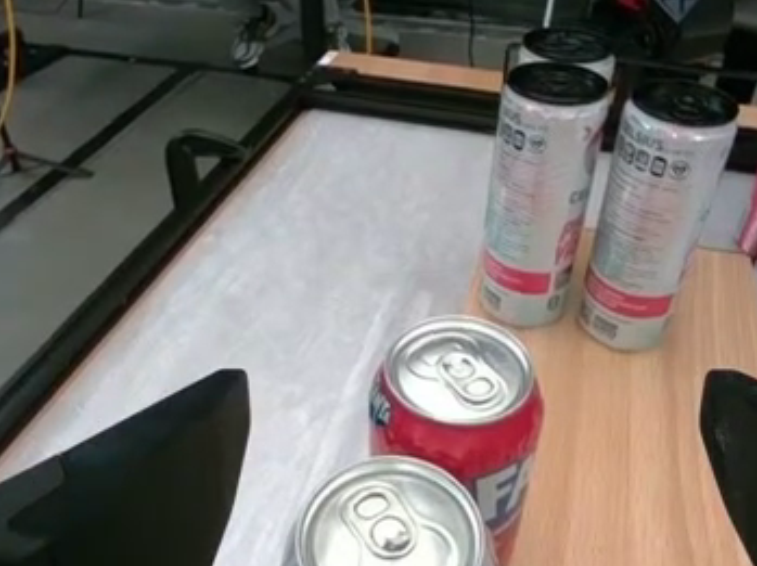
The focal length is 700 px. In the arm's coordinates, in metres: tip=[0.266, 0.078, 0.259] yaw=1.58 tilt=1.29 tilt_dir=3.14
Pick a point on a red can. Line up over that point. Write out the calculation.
Red can: pixel (454, 395)
Going straight down, the gripper lands: below the picture
Gap right in the picture: about 0.010 m
Gap up in the picture: about 0.097 m
Picture right, in the arm's axes = (cos(yaw), sin(yaw)) = (cos(1.58), sin(1.58)) = (-0.009, 1.000)
Picture up, in the arm's axes = (-sin(yaw), cos(yaw)) = (-1.000, -0.009)
Move = gap right * picture right + gap up * picture up = 0.010 * (-0.009, 1.000) + 0.097 * (-1.000, -0.009) = (-0.097, 0.009) m
Goal = tip + move = (0.266, 0.078) + (-0.097, 0.009) = (0.169, 0.087) m
Length of the move = sqrt((-0.097)^2 + 0.009^2) = 0.097 m
Lined up to begin with (within 0.02 m)? 0.097 >= 0.02, so no
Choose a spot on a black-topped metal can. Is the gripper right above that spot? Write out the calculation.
Black-topped metal can: pixel (556, 98)
Going straight down, the gripper lands: below the picture
Gap right in the picture: about 0.068 m
Gap up in the picture: about 0.267 m
Picture right, in the arm's axes = (cos(yaw), sin(yaw)) = (cos(1.58), sin(1.58)) = (-0.009, 1.000)
Picture up, in the arm's axes = (-sin(yaw), cos(yaw)) = (-1.000, -0.009)
Move = gap right * picture right + gap up * picture up = 0.068 * (-0.009, 1.000) + 0.267 * (-1.000, -0.009) = (-0.268, 0.066) m
Goal = tip + move = (0.266, 0.078) + (-0.268, 0.066) = (-0.002, 0.144) m
Length of the move = sqrt((-0.268)^2 + 0.066^2) = 0.276 m
Lined up (within 0.02 m)? 0.276 >= 0.02, so no
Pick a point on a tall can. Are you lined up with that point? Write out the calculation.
Tall can: pixel (675, 135)
Going straight down, the gripper lands: below the picture
Gap right in the picture: about 0.123 m
Gap up in the picture: about 0.238 m
Picture right, in the arm's axes = (cos(yaw), sin(yaw)) = (cos(1.58), sin(1.58)) = (-0.009, 1.000)
Picture up, in the arm's axes = (-sin(yaw), cos(yaw)) = (-1.000, -0.009)
Move = gap right * picture right + gap up * picture up = 0.123 * (-0.009, 1.000) + 0.238 * (-1.000, -0.009) = (-0.239, 0.121) m
Goal = tip + move = (0.266, 0.078) + (-0.239, 0.121) = (0.027, 0.199) m
Length of the move = sqrt((-0.239)^2 + 0.121^2) = 0.268 m
Lined up (within 0.02 m)? 0.268 >= 0.02, so no
